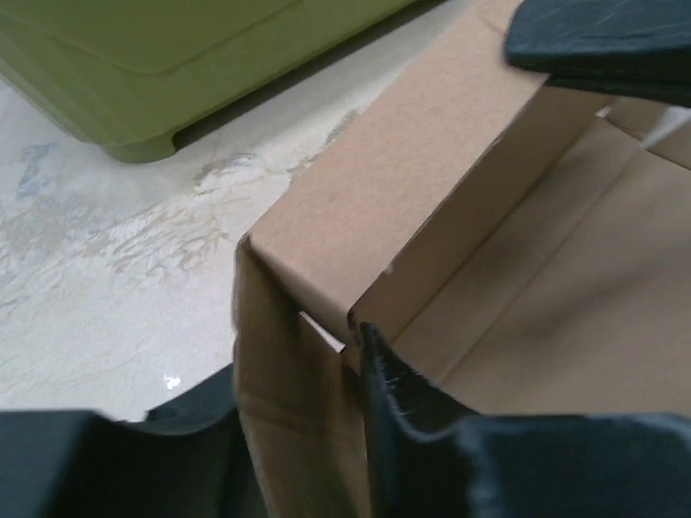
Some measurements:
**Looking down the gripper's axis, how far ahead of the tips is the green fruit bin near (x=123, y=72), in cm? Return JSON.**
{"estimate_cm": 14.9}

**With 10 centimeters more along my pointing direction, would I still be short of the brown corrugated cardboard paper box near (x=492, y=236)? Return JSON.**
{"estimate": false}

**Would the gripper have to move left or right to meet the brown corrugated cardboard paper box? Return JSON.**
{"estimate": "right"}

**In which lateral direction, left or right, does the green fruit bin sit relative to the gripper? Return JSON.**
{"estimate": "left"}

